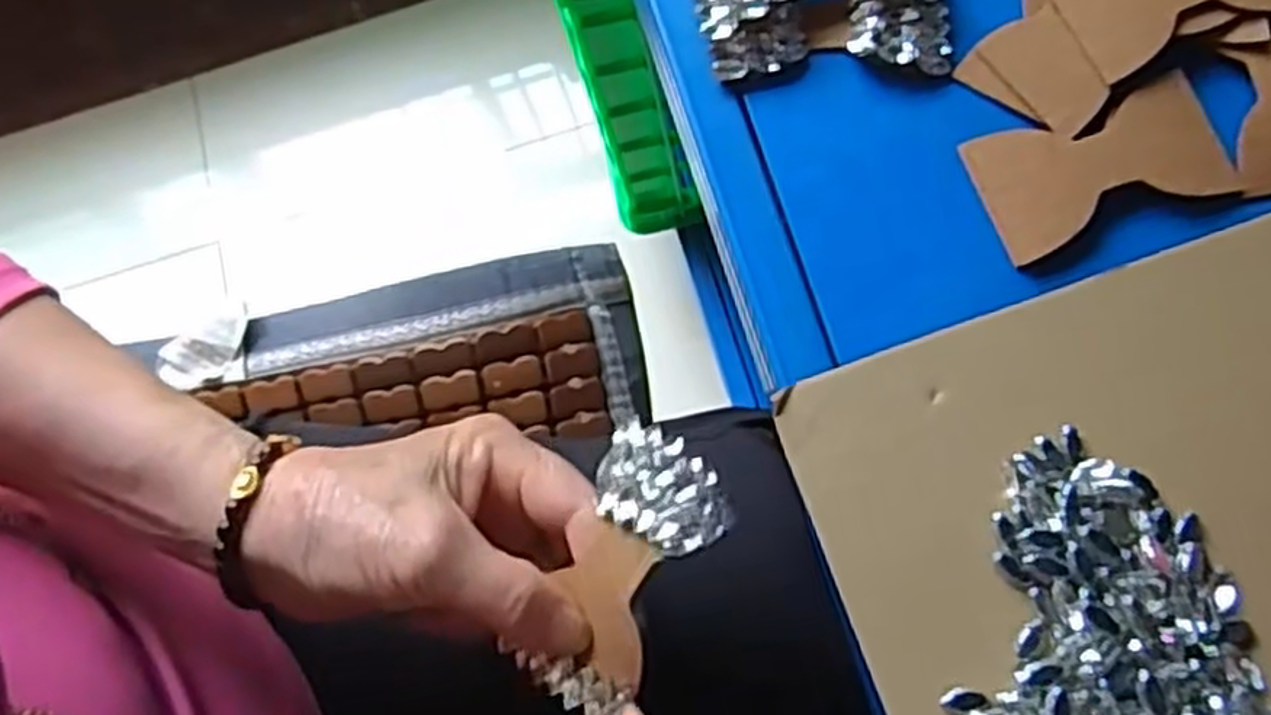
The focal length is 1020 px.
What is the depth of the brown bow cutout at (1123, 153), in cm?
35.1
